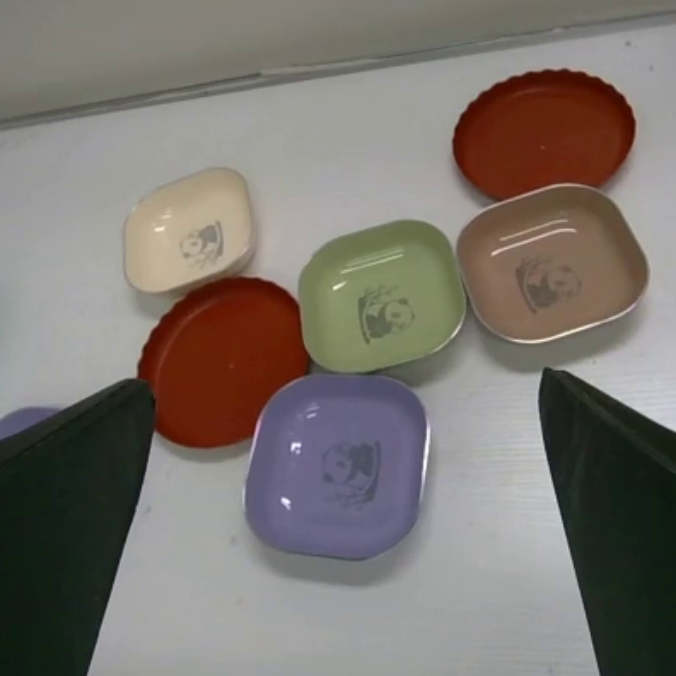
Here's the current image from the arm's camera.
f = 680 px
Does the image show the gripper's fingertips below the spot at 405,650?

No.

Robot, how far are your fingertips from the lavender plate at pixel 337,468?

41.7 centimeters.

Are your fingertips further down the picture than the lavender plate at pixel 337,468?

No.

